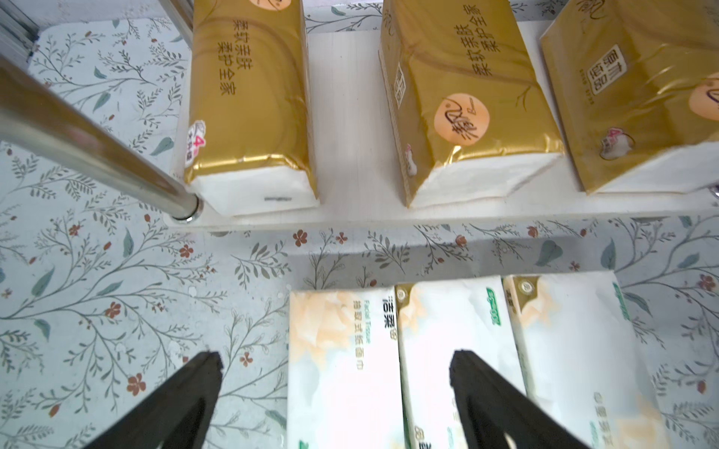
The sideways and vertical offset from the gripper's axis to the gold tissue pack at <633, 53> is 0.19 m right and 0.11 m up.
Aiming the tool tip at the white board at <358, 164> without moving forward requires 0.01 m right and 0.03 m up.
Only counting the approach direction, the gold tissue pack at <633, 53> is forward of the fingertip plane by 0.13 m.
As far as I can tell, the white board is 0.22 m from the camera.
